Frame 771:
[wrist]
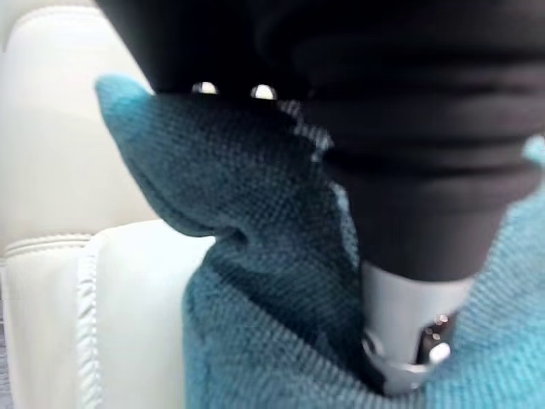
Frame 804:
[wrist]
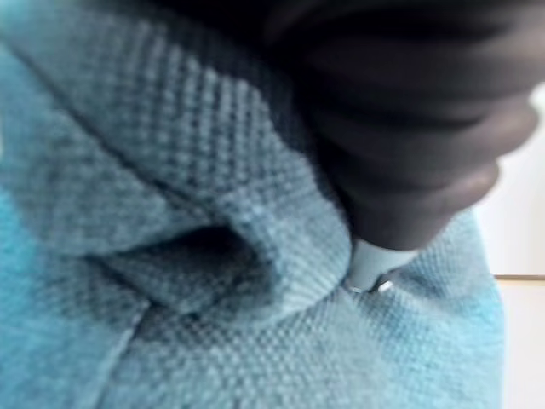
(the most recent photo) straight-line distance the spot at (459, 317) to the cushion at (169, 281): 101 mm
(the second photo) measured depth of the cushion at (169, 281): 64 mm
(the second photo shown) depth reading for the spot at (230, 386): 61 mm
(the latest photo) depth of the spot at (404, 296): 88 mm
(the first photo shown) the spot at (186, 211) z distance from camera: 77 mm
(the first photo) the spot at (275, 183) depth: 72 mm
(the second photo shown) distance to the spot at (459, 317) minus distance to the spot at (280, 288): 31 mm
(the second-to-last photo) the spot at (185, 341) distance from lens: 96 mm
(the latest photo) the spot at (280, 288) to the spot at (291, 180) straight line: 27 mm
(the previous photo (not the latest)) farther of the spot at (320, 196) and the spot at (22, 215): the spot at (22, 215)
